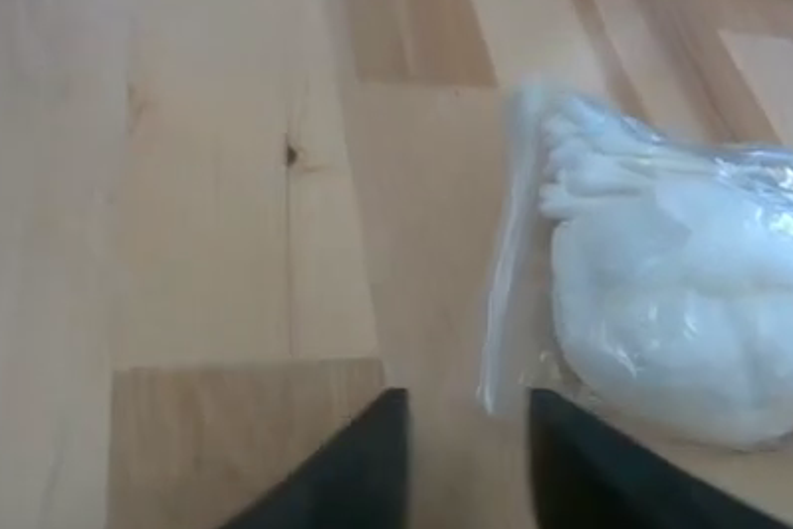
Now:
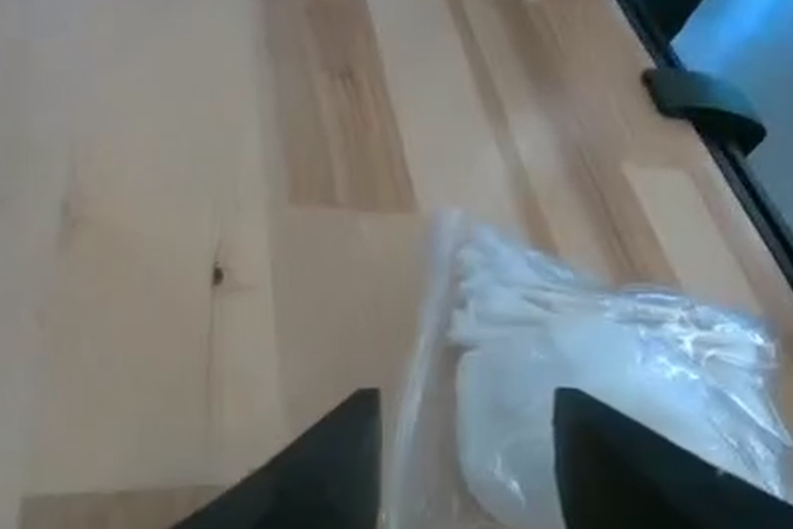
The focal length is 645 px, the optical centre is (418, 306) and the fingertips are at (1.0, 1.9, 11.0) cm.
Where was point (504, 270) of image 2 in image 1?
[598, 138]
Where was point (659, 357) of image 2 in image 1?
[782, 215]
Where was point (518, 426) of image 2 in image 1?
[623, 294]
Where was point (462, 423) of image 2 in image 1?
[560, 295]
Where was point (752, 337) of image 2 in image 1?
out of view
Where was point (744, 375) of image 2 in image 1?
out of view
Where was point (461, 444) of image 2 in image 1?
[558, 318]
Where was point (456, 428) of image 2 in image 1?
[553, 301]
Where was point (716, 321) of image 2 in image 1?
out of view
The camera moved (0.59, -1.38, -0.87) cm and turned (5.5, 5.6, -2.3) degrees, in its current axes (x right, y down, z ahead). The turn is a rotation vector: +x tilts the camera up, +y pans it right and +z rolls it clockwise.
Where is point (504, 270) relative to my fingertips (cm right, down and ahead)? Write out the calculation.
In image 1: (598, 138)
Lens distortion: small
With the camera's turn undone = (598, 138) rotated by (-5.5, -5.6, 2.3) degrees = (534, 211)
Shift in y = 211 - 270 = -59 px
Pixels from centre = 211 - 306 = -95 px
Depth = (focal length * move down - pixels from centre * move ahead) / shift = (645 * (-1.38) - (-95) * (-0.87)) / (-59) = (-890.1 - 82.65) / (-59) = -972.75 / (-59) = 16.5 cm
Right of the camera = (x - centre x) * depth / focal length = (504 - 418) * 16.5 / 645 = 2.2 cm
Down from the camera = (y - centre y) * depth / focal length = (270 - 306) * 16.5 / 645 = -0.9 cm
From the fingertips = (right, down, depth) - fingertips = (2.2, -0.9, 16.5) - (1.0, 1.9, 11.0) = (1.2, -2.8, 5.5) cm
Between the fingers? no
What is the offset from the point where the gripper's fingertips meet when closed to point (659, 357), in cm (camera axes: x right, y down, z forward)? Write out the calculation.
In image 1: (782, 215)
Lens distortion: small
With the camera's turn undone = (782, 215) rotated by (-5.5, -5.6, 2.3) degrees = (703, 293)
Shift in y = 293 - 357 = -64 px
Pixels from centre = 293 - 306 = -13 px
Depth = (focal length * move down - pixels from centre * move ahead) / shift = (645 * (-1.38) - (-13) * (-0.87)) / (-64) = (-890.1 - 11.31) / (-64) = -901.41 / (-64) = 14.1 cm
Right of the camera = (x - centre x) * depth / focal length = (659 - 418) * 14.1 / 645 = 5.3 cm
Down from the camera = (y - centre y) * depth / focal length = (357 - 306) * 14.1 / 645 = 1.1 cm
From the fingertips = (right, down, depth) - fingertips = (5.3, 1.1, 14.1) - (1.0, 1.9, 11.0) = (4.3, -0.8, 3.1) cm
Between the fingers? no
